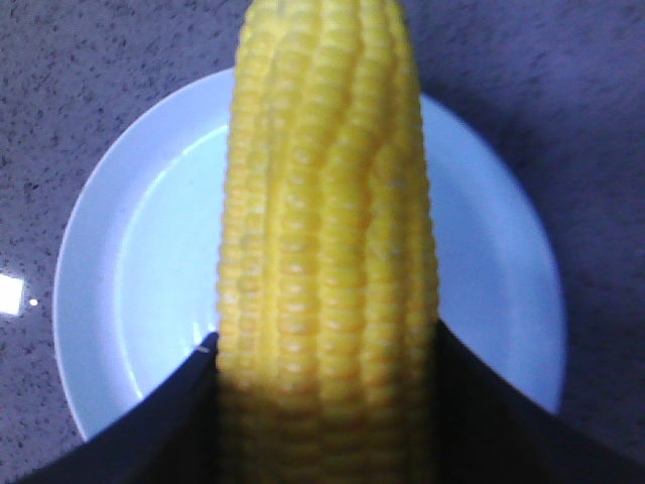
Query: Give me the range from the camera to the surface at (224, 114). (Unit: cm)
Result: 19.9 cm
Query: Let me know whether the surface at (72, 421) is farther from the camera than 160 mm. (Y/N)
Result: Y
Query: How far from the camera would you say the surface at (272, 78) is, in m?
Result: 0.096 m
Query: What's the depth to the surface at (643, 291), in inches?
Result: 6.7 in
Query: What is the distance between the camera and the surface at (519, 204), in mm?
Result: 163 mm
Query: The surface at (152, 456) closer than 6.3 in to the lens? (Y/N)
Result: Y
